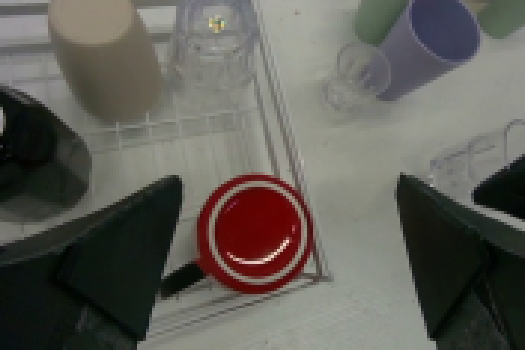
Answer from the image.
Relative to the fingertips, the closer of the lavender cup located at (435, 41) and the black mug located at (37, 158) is the black mug.
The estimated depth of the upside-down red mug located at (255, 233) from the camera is 24.8 cm.
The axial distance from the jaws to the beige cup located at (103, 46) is 12.5 cm.
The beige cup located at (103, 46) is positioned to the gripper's left.
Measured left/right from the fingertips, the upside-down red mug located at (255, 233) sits 2.6 cm to the left.
